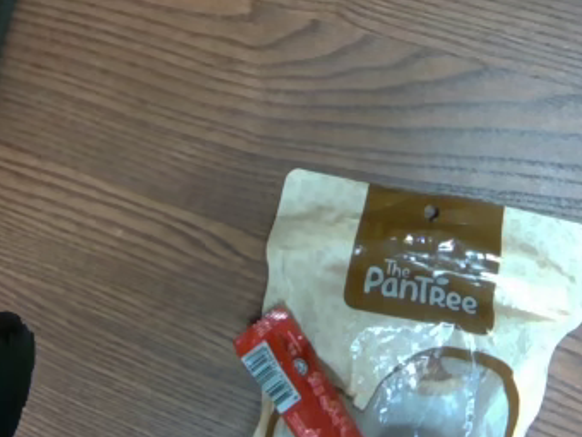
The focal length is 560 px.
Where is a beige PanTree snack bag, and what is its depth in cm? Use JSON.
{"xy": [427, 283], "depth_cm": 27.5}
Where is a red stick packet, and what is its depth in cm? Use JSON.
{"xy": [274, 350], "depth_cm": 27.8}
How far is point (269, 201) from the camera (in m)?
0.302
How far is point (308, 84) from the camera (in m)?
0.305
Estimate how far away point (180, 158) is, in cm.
31.2
